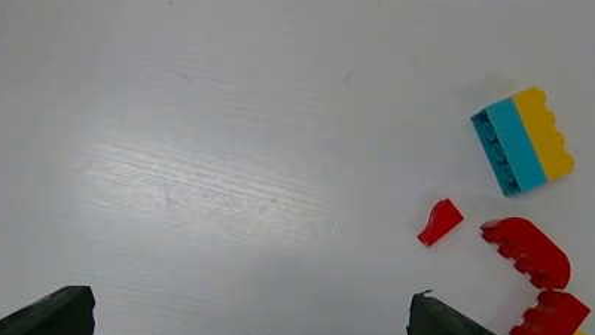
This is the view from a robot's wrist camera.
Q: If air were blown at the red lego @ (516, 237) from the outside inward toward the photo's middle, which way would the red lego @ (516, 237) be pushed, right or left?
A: Left
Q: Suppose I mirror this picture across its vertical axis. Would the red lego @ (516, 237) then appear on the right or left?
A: Left
